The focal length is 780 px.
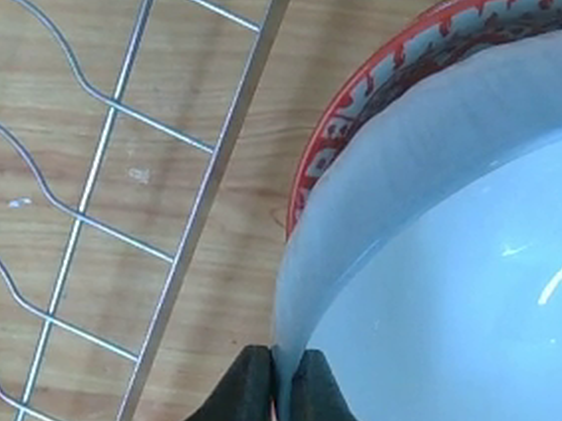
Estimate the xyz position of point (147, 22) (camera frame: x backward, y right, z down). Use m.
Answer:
(-0.279, -0.046, -0.065)

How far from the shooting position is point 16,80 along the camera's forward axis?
29.2 cm

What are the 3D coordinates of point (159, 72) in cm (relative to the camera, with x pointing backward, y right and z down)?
(-28.3, -4.3, -4.9)

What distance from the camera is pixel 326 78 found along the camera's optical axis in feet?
0.902

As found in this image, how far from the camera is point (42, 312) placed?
0.315 metres

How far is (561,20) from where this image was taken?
14.7 centimetres

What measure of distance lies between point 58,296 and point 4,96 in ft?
0.262

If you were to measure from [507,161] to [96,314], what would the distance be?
9.15 inches

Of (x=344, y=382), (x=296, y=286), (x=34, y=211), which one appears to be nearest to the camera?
(x=296, y=286)

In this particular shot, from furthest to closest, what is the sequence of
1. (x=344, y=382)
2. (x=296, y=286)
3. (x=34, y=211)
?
(x=34, y=211)
(x=344, y=382)
(x=296, y=286)

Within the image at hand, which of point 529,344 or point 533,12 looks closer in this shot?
point 533,12

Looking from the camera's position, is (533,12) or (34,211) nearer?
(533,12)

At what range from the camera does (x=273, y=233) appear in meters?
0.293

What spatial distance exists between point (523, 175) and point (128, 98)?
163mm

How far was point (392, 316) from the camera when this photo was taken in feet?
0.568

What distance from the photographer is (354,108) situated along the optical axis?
0.157 metres

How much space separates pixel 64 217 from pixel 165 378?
3.01 inches

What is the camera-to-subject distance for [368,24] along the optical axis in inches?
10.57

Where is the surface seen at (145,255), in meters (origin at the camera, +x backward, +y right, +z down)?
(-0.303, -0.052, 0.018)

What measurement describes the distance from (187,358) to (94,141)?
0.304ft

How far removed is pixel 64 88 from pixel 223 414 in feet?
0.688

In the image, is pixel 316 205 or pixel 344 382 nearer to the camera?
pixel 316 205

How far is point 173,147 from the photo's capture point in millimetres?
290
